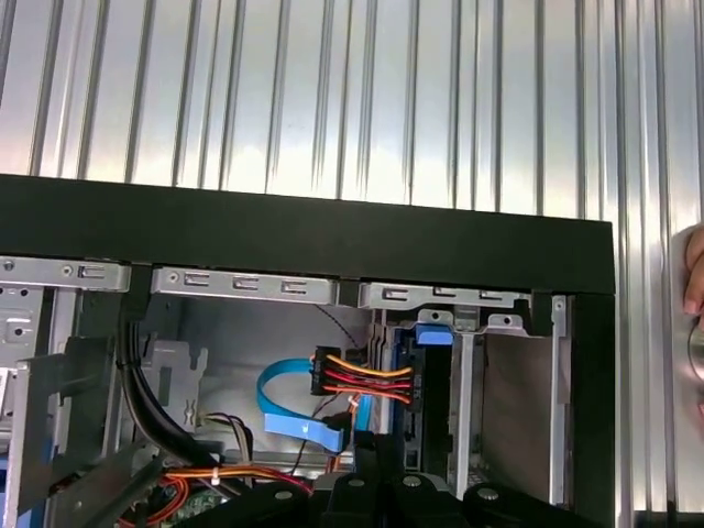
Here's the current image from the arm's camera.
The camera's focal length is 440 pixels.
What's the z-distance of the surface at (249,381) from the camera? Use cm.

The z-distance from the camera to the surface at (249,381) is 35.7 centimeters.

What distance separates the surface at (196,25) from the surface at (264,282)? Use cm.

In the real scene, the surface at (196,25) and the surface at (264,282) are separated by 31.2 centimeters, point to point.

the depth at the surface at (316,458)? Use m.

From the viewpoint of this photo, the surface at (316,458) is 0.353 meters away.

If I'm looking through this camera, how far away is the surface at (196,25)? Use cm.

In this image, the depth of the surface at (196,25) is roughly 38.9 centimeters.

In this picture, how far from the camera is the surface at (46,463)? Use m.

The camera is separated from the surface at (46,463) by 0.180 meters.

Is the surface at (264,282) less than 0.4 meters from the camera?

yes

